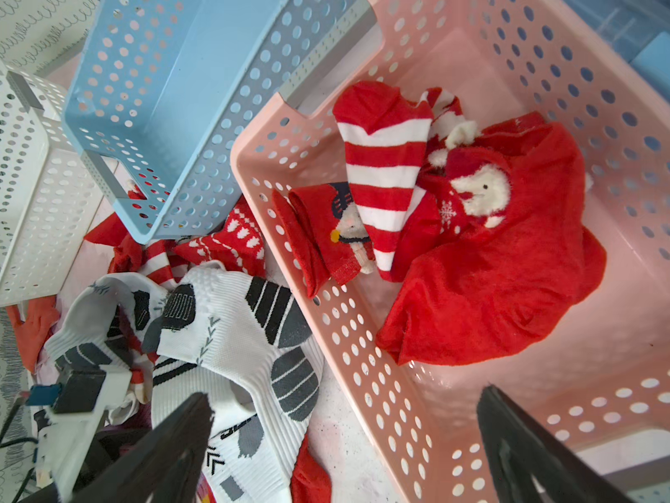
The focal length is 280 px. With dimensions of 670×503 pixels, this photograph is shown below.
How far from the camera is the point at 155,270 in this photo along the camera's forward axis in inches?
13.52

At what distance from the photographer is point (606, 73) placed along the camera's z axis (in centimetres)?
13.2

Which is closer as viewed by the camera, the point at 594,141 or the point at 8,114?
the point at 594,141

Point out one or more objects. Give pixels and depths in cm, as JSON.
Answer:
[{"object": "red sock", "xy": [382, 174], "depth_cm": 19.5}, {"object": "white sock", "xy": [247, 330], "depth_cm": 25.5}, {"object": "pink basket", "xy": [377, 391], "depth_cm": 21.3}]

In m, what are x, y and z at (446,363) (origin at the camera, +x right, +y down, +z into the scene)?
(0.080, 0.074, 0.200)

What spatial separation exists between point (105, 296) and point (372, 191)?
0.350 m

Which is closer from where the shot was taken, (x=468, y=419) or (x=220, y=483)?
(x=468, y=419)

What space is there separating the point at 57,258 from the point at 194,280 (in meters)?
0.336

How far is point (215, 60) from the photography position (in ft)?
1.086

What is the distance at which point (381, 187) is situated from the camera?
196 mm

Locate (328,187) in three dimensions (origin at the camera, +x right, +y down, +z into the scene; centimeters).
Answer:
(-0.4, -4.4, 20.8)

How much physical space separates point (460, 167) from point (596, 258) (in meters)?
0.092

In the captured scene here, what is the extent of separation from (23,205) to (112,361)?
434 millimetres

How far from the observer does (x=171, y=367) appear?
11.86 inches

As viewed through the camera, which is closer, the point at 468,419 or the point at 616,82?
the point at 616,82

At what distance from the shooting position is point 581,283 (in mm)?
151

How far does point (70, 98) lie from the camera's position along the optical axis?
1.036ft

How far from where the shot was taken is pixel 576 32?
0.438 ft
